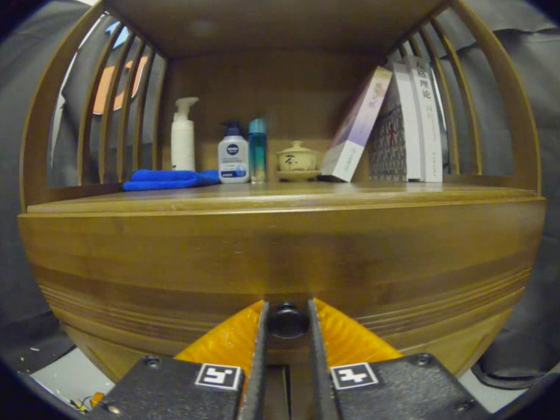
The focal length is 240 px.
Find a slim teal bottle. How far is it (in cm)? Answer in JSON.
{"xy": [257, 124], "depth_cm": 43.6}
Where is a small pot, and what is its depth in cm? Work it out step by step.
Position in the image: (297, 158)
Edge pixels: (277, 156), (317, 156)
Apparent size = 317 - 277 = 40 px
True size ~ 7.2 cm
Distance from the camera = focal length * true size / apparent size = 240 * 7.2 / 40 = 43.2 cm
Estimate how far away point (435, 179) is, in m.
0.337
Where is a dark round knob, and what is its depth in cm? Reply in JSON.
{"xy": [287, 320], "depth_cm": 12.7}
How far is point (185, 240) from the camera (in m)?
0.136
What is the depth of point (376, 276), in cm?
14.5
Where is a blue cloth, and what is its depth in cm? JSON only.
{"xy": [149, 180], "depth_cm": 34.1}
